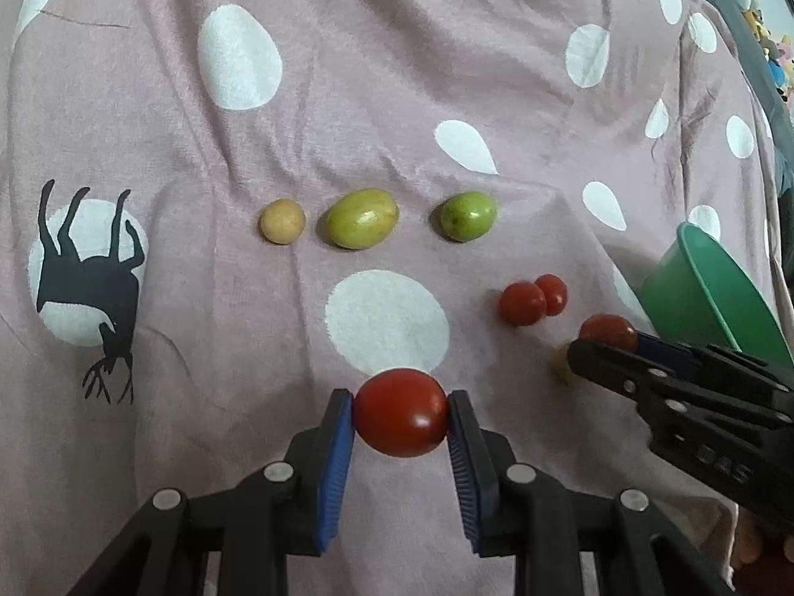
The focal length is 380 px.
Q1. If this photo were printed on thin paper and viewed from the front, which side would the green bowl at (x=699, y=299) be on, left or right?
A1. Right

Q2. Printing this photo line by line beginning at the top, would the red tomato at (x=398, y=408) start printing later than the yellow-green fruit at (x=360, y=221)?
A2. Yes

